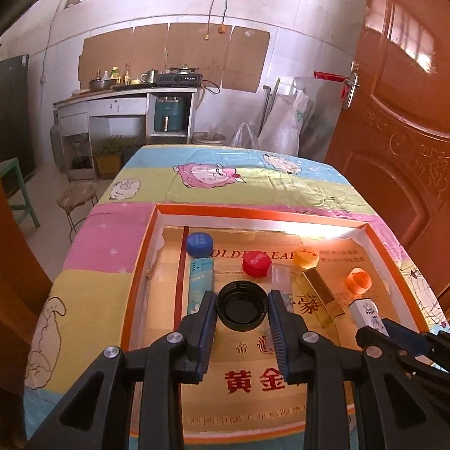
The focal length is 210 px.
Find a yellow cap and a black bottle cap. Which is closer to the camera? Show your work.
Yellow cap: pixel (306, 257), depth ≈ 23.2 cm
Black bottle cap: pixel (242, 302), depth ≈ 12.9 cm
Compare the depths: 12.9 < 23.2
Closer: black bottle cap
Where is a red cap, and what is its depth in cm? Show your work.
Position in the image: (255, 264)
Edges: (242, 264), (271, 264)
Size in the image = 271 - 242 = 29 px
Actual size ≈ 2.9 cm
Depth = focal length * actual size / size in the image = 210 * 2.9 / 29 = 21.0 cm
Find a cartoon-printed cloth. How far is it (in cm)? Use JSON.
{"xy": [81, 319], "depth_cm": 14.1}
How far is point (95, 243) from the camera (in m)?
0.21
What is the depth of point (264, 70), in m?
1.46
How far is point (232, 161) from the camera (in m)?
0.44
